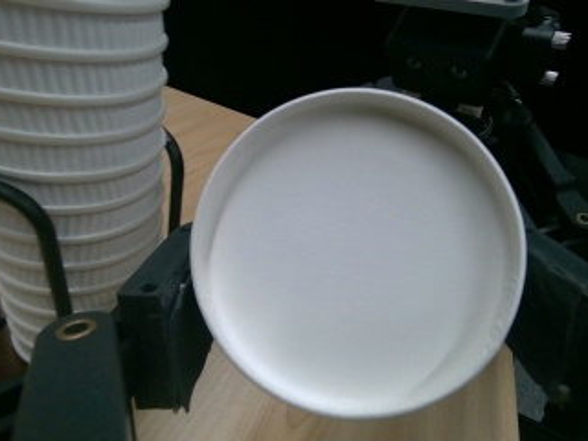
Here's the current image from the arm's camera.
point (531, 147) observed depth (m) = 0.150
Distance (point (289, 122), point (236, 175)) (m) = 0.014
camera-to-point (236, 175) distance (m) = 0.076
